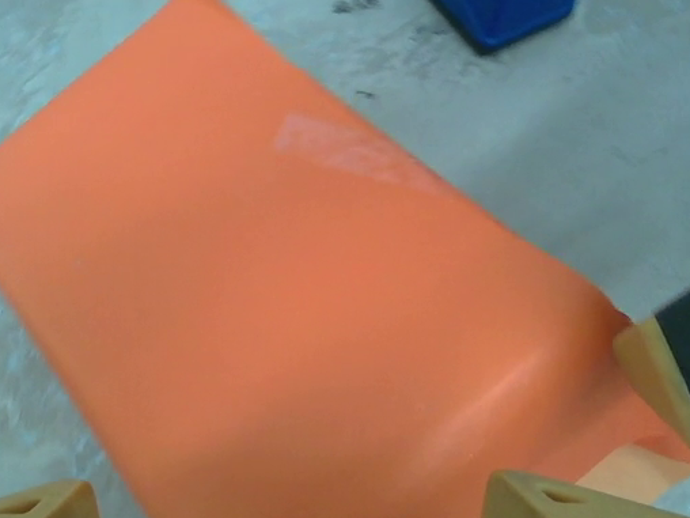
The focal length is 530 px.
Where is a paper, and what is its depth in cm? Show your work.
Position in the image: (260, 321)
Edges: (104, 443), (469, 201)
Size in the image = sqrt((469 - 104)^2 + (443 - 201)^2) = 438 px
Real size ≈ 14.5 cm
Distance from the camera = focal length * real size / size in the image = 530 * 14.5 / 438 = 17.5 cm
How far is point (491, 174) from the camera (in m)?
0.271
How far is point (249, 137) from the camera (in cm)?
20.2
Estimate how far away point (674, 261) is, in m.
0.243
